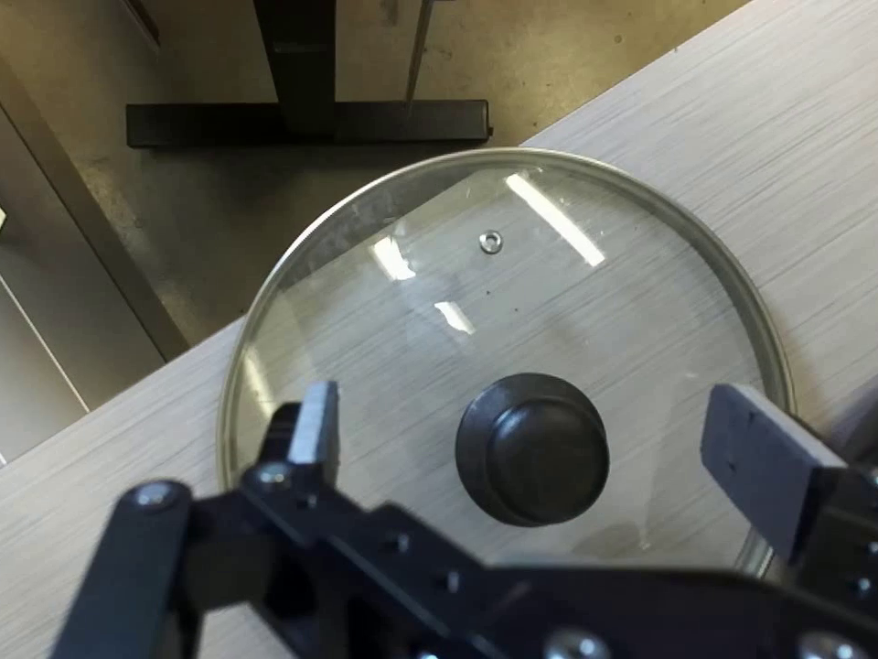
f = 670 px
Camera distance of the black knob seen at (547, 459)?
23.3 centimetres

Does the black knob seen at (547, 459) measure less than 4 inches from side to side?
Yes

